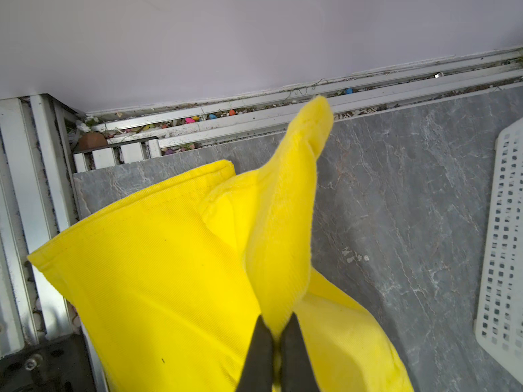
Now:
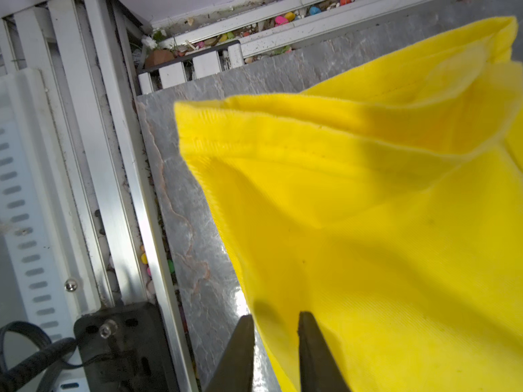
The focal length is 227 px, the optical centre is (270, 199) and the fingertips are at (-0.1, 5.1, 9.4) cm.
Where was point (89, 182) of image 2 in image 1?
[20, 239]
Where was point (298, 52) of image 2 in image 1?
[195, 151]
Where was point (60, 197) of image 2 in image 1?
out of view
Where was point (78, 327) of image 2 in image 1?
out of view
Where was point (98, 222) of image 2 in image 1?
[27, 271]
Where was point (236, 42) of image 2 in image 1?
[155, 138]
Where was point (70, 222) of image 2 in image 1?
out of view
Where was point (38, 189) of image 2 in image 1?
out of view
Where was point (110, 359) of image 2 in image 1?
[32, 389]
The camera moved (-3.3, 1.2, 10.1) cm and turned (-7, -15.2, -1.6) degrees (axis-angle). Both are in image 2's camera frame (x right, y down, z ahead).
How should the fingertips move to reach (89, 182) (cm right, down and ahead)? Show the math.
In image 1: (20, 239)
Lens distortion: small
Corrected for the turn = (20, 239) rotated by (7, 15.2, 1.6) degrees = (126, 201)
Disparity in x = 126 - 89 = 37 px
Pixels from centre = 126 - 270 = -144 px
Depth = (focal length × move right - pixels from centre × move ahead) / disparity = (227 × (-3.3) - (-144) × 10.1) / 37 = (-749.1 - (-1454.4)) / 37 = 705.3 / 37 = 19.1 cm
Right of the camera ≈ -15.4 cm
Down from the camera ≈ -1.3 cm
From the fingertips = (right, down, depth) - fingertips = (-15.4, -1.3, 19.1) - (-0.1, 5.1, 9.4) = (-15.3, -6.4, 9.7) cm
Between the fingers? no
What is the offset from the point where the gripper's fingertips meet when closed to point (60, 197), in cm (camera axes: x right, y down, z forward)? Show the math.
In image 1: out of view, so can't triangulate
Depth by eye ≈ 18.2 cm
Right of the camera = (x - centre x) × depth / focal length = (60 - 270) × 18.2 / 227 = -16.8 cm
Down from the camera = (y - centre y) × depth / focal length = (197 - 199) × 18.2 / 227 = -0.2 cm
From the fingertips = (right, down, depth) - fingertips = (-16.8, -0.2, 18.2) - (-0.1, 5.1, 9.4) = (-16.7, -5.3, 8.8) cm
Between the fingers? no
